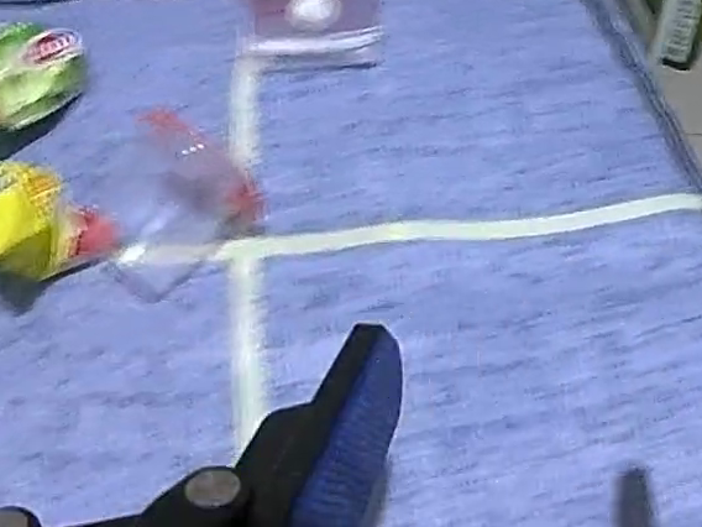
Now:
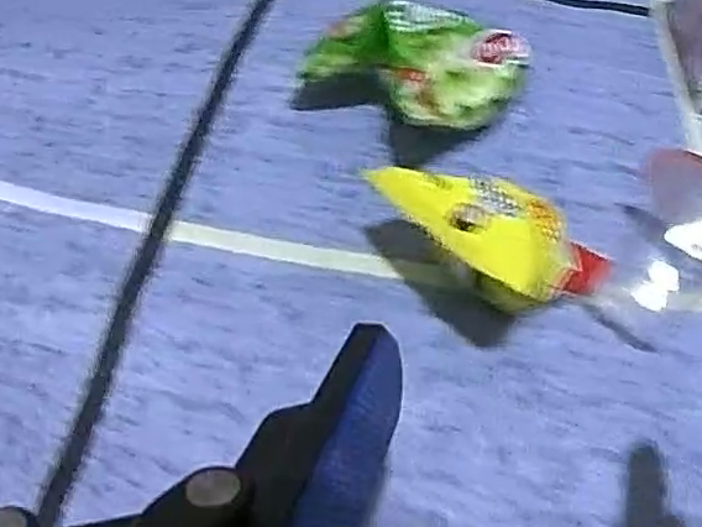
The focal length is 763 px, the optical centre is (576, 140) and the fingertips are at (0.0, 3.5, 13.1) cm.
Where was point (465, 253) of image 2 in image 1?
out of view
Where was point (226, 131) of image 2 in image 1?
out of view
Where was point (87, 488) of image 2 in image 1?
out of view
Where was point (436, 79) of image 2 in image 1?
out of view
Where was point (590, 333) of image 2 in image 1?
[106, 291]
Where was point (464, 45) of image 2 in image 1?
[17, 52]
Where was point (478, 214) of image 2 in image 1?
out of view
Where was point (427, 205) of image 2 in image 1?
out of view
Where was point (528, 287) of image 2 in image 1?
[14, 254]
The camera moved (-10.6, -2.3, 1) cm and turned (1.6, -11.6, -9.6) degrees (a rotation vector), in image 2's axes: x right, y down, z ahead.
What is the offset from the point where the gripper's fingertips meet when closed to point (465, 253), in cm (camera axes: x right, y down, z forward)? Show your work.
Match in image 1: out of view, so can't triangulate
Depth ≈ 17.2 cm
Right of the camera = (x - centre x) * depth / focal length = (465 - 576) * 17.2 / 763 = -2.5 cm
Down from the camera = (y - centre y) * depth / focal length = (253 - 140) * 17.2 / 763 = 2.5 cm
Offset = (right, down, depth) - fingertips = (-2.5, 2.5, 17.2) - (0.0, 3.5, 13.1) = (-2.5, -1.0, 4.1) cm
If I closed now, would that point be between the fingertips? no
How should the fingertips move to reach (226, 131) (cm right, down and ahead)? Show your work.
Match in image 1: out of view, so can't triangulate
Depth ≈ 22.5 cm
Right of the camera ≈ -11.1 cm
Down from the camera ≈ -0.3 cm
Offset = (right, down, depth) - fingertips = (-11.1, -0.3, 22.5) - (0.0, 3.5, 13.1) = (-11.1, -3.8, 9.4) cm
If I closed now, would that point be between the fingertips? no
